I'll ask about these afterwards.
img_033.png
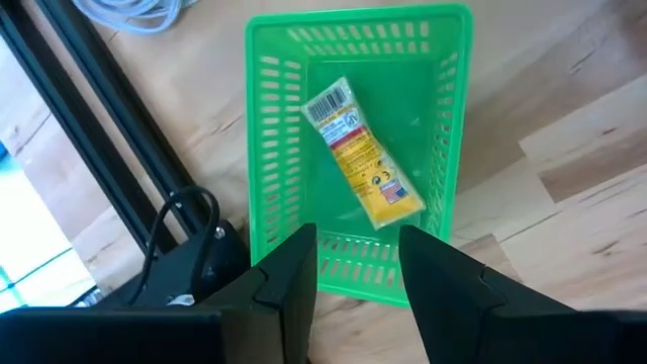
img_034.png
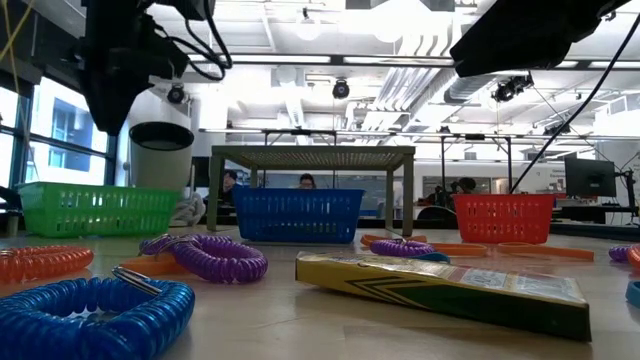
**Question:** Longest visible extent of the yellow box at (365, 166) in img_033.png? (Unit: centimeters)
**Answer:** Approximately 9.4 centimeters.

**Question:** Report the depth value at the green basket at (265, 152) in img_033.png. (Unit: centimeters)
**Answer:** The camera is 19.7 centimeters from the green basket at (265, 152) in img_033.png.

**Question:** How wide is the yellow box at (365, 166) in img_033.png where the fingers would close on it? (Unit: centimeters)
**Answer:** 2.9 centimeters, roughly.

